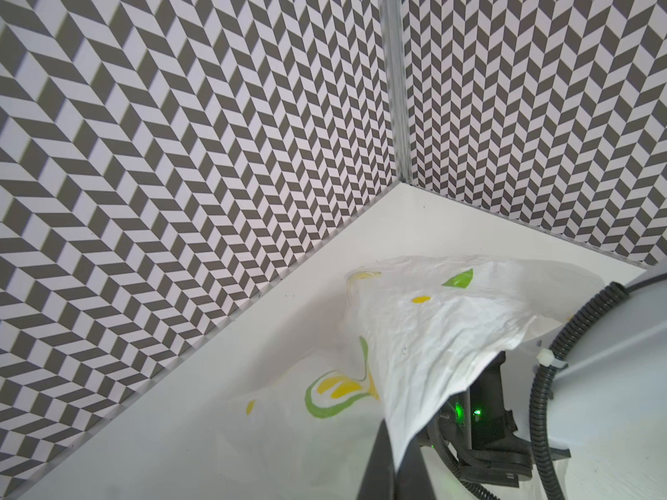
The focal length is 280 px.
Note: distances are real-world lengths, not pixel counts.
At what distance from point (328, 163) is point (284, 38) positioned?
0.208 meters

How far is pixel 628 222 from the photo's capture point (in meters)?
0.433

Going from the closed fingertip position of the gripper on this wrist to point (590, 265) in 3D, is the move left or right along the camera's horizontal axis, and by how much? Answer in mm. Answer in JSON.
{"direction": "right", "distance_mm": 445}

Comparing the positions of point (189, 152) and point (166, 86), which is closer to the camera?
point (166, 86)

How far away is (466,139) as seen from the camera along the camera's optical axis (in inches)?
23.84

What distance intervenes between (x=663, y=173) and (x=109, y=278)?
855mm

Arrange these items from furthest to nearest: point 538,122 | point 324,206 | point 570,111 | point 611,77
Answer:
point 324,206 → point 538,122 → point 570,111 → point 611,77

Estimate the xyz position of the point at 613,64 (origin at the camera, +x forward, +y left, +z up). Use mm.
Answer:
(365, -414, 263)

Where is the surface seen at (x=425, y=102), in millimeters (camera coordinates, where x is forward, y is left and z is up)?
(636, -218, 314)

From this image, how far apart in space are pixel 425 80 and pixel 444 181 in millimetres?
224

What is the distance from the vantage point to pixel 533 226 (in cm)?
58.1

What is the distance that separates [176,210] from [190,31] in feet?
0.731

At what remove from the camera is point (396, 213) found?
65.6 centimetres

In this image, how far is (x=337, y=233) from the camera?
2.218 feet

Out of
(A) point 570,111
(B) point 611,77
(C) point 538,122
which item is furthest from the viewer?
(C) point 538,122

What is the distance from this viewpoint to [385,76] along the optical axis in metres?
0.661

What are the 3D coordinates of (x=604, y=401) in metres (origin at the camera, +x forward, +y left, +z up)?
(0.133, -0.161, -0.084)

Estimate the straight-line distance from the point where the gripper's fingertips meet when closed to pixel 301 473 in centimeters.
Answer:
33.7

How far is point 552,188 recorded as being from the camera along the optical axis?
1.677 feet

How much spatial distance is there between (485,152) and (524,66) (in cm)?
16.3

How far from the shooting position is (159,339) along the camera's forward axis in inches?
20.83

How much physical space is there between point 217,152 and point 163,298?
238 mm

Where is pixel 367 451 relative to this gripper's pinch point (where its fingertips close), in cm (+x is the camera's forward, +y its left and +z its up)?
(25.3, -2.5, -18.4)

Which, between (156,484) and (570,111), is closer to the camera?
(156,484)

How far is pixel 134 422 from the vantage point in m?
0.469

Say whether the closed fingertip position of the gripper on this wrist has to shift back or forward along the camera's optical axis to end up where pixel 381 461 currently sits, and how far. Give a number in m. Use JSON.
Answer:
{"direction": "back", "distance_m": 0.021}

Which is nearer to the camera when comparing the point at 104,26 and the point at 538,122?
the point at 104,26
